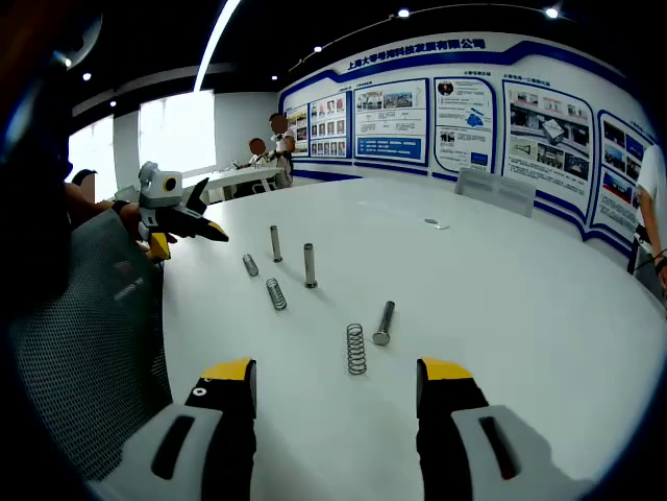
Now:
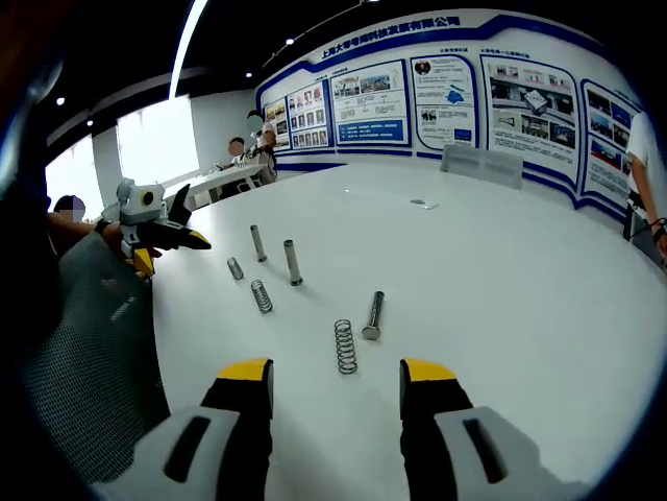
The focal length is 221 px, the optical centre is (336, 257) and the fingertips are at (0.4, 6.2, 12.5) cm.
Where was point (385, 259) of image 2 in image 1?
[397, 271]
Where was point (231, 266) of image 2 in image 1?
[247, 262]
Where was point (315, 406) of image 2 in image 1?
[322, 404]
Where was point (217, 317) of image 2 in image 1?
[229, 310]
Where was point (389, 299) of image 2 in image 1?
[399, 309]
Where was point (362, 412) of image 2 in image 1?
[368, 412]
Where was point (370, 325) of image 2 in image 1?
[381, 331]
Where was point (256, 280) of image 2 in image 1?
[272, 278]
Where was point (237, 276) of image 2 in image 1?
[252, 272]
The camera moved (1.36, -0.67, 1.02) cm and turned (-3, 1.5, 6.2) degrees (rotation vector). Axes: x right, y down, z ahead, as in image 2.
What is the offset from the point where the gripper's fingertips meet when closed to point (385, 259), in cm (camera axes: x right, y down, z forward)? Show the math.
Match in image 1: (397, 271)
Lens distortion: small
Corrected for the turn = (397, 271) rotated by (3, -1.5, -6.2) degrees = (391, 253)
Shift in x = 391 - 385 = 6 px, too small to triangulate
Estimated depth ≈ 30.8 cm
Right of the camera = (x - centre x) × depth / focal length = (385 - 336) × 30.8 / 221 = 6.8 cm
Down from the camera = (y - centre y) × depth / focal length = (259 - 257) × 30.8 / 221 = 0.3 cm
From the fingertips = (right, down, depth) - fingertips = (6.8, 0.3, 30.8) - (0.4, 6.2, 12.5) = (6.4, -5.9, 18.3) cm
Between the fingers? no
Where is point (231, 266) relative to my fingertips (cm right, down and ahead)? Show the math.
Match in image 1: (247, 262)
Lens distortion: too large to triangulate
Estimated depth ≈ 30.6 cm
Right of the camera ≈ -15.8 cm
Down from the camera ≈ 1.3 cm
From the fingertips = (right, down, depth) - fingertips = (-15.8, 1.3, 30.6) - (0.4, 6.2, 12.5) = (-16.2, -4.9, 18.1) cm
Between the fingers? no
